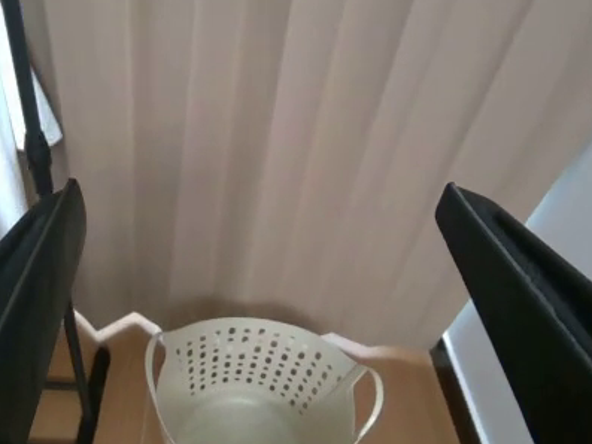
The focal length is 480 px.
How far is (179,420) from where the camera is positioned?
1.10 m

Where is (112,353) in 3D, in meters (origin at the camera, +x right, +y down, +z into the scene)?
(-0.489, 0.353, 1.228)

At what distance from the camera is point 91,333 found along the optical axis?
1263mm

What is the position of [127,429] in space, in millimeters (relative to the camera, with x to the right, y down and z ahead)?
(-403, 499, 1105)

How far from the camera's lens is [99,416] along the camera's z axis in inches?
43.65

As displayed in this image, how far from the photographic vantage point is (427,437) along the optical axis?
4.158ft

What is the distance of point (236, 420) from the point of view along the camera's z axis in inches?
45.99

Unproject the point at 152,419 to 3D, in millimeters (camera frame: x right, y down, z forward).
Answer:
(-350, 484, 1138)

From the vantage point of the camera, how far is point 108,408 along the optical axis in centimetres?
112.5

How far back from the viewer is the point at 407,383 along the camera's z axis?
53.84 inches

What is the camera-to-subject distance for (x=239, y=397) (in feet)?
3.95

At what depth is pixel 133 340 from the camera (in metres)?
1.27
